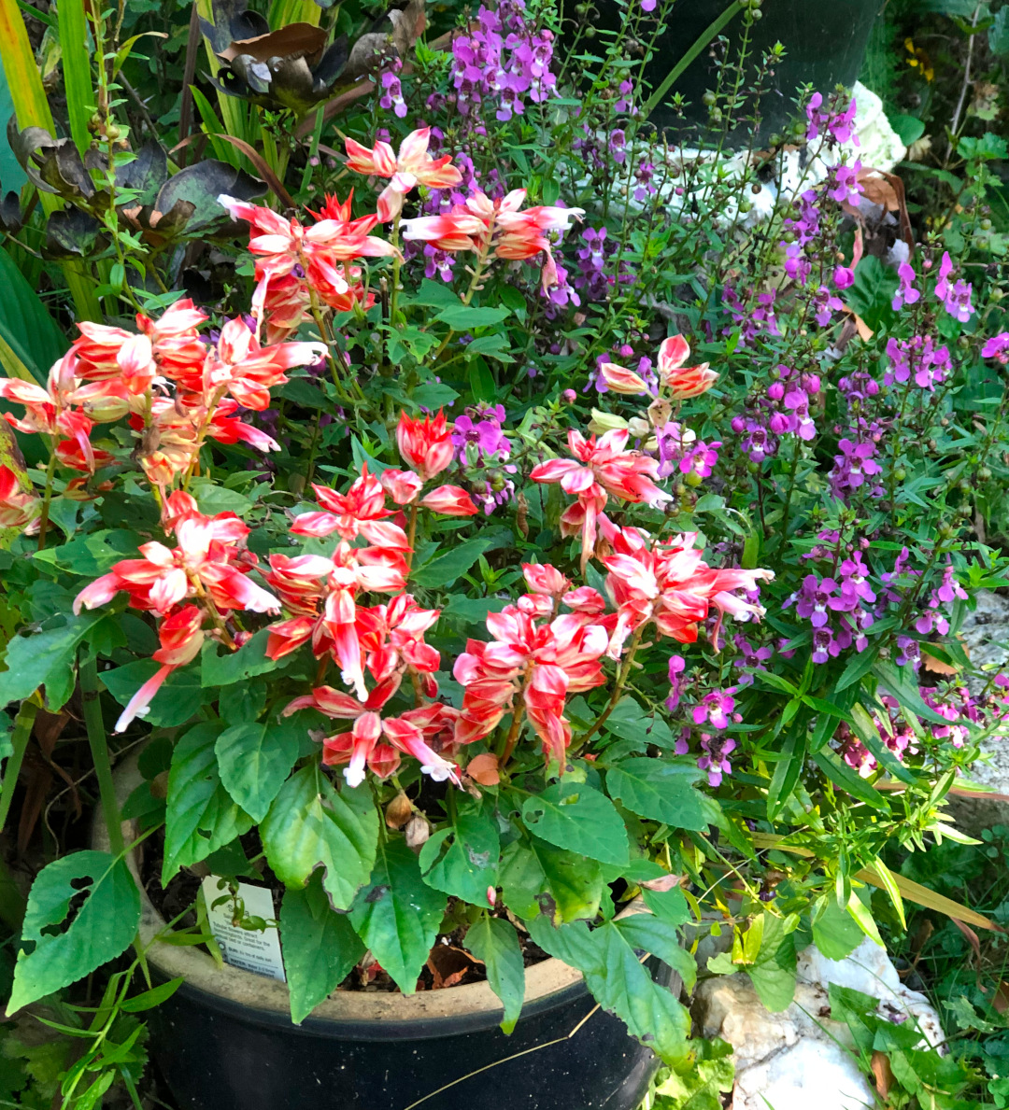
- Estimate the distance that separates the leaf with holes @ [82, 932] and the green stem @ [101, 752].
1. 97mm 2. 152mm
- 1
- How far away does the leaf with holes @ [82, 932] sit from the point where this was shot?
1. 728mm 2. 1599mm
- 1
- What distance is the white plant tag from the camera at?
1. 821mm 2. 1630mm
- 1
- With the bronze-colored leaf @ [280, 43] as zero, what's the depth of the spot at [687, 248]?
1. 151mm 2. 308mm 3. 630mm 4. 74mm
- 1
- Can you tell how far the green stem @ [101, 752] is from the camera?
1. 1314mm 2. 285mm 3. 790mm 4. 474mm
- 3
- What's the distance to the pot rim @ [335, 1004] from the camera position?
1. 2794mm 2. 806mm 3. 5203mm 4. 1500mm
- 2
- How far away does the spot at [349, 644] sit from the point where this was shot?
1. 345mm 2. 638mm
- 2
